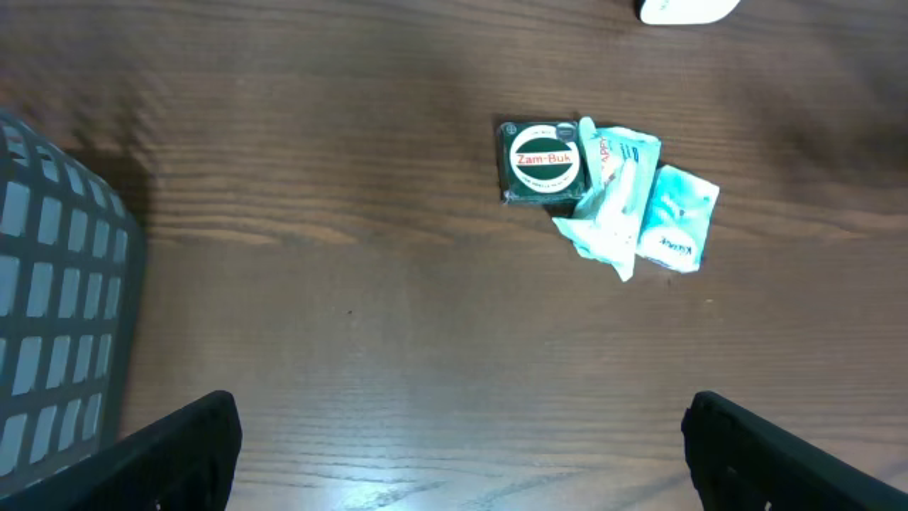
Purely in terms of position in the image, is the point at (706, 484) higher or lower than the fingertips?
lower

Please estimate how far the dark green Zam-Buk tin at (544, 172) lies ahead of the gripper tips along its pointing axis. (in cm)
28.2 cm

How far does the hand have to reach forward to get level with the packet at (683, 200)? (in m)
0.275 m

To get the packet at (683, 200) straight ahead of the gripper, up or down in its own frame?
down

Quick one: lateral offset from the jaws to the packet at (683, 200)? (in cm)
right: 17.9 cm

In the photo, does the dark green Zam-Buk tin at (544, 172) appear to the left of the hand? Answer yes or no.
no

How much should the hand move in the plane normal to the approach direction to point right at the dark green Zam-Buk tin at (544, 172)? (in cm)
right: 6.8 cm / down: 2.7 cm

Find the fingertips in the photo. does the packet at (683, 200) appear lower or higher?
higher

